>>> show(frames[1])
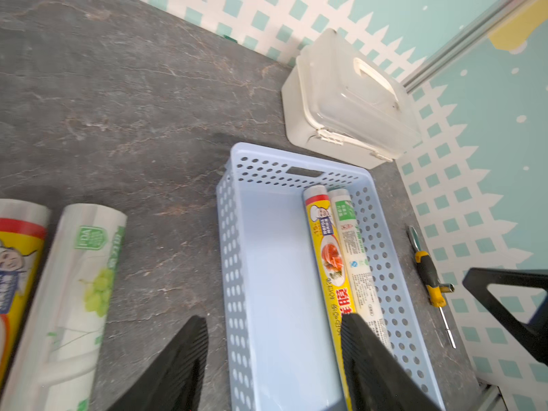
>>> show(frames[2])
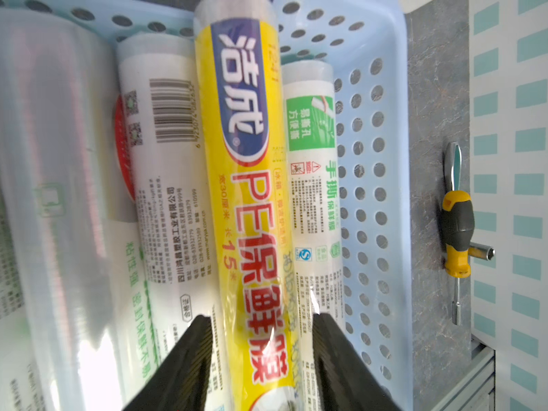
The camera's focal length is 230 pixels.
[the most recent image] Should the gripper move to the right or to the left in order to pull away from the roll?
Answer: right
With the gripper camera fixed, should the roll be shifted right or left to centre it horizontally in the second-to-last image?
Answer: right
